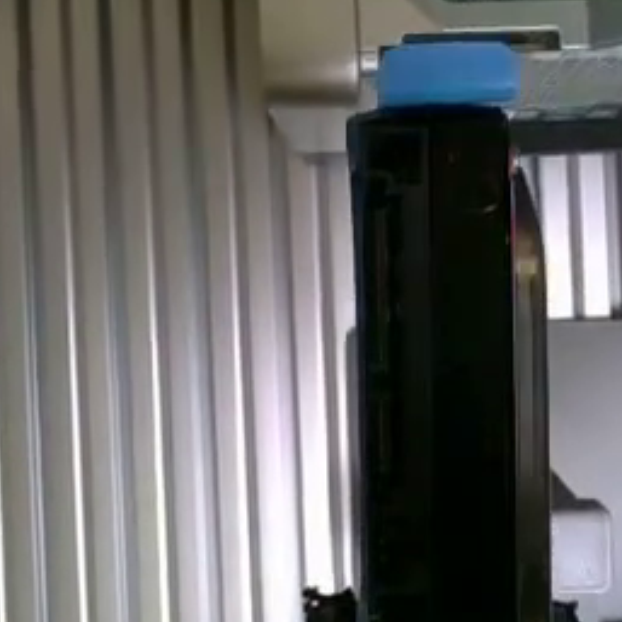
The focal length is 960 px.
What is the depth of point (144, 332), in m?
0.453
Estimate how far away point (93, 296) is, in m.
0.454
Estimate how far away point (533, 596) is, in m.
0.113
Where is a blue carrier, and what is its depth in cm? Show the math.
Pixel: (451, 76)
Opposite edges: (365, 444), (515, 442)
Size in the image = √((515 − 365)² + (444 − 442)²) = 150 px
Physical size ≈ 1.8 cm
Depth = focal length × physical size / size in the image = 960 × 1.8 / 150 = 11.5 cm
